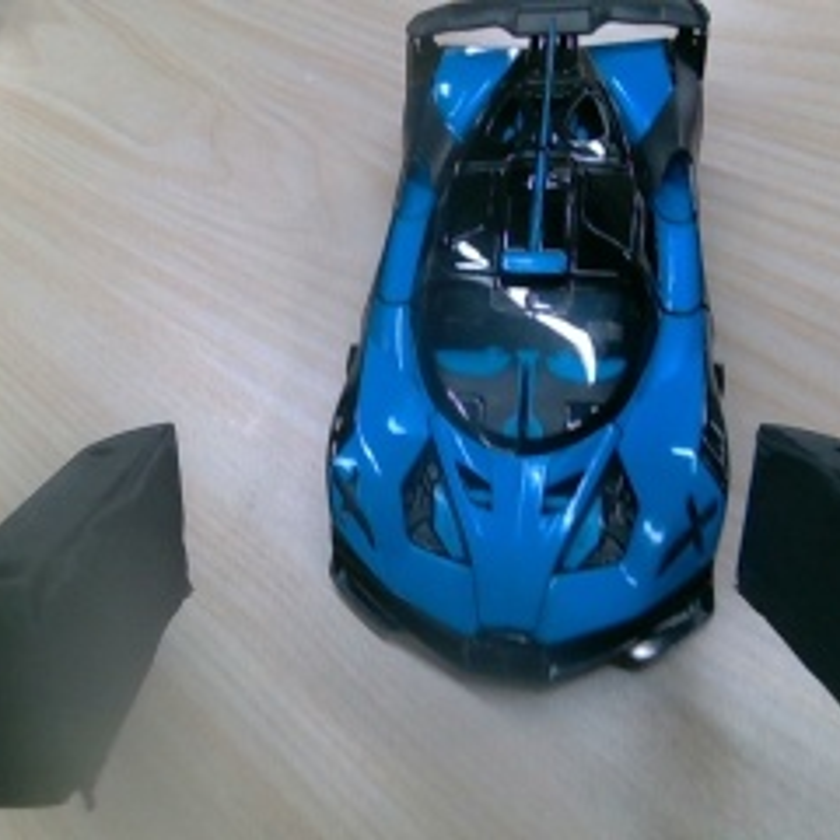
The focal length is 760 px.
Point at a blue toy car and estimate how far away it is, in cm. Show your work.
Pixel: (526, 435)
Opposite edges: (365, 339), (708, 339)
Apparent size = 708 - 365 = 343 px
Physical size ≈ 6.1 cm
Depth = focal length · physical size / apparent size = 760 · 6.1 / 343 = 13.5 cm
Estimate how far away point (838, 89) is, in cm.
19.7
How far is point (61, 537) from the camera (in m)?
0.072
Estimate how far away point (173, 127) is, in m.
0.227
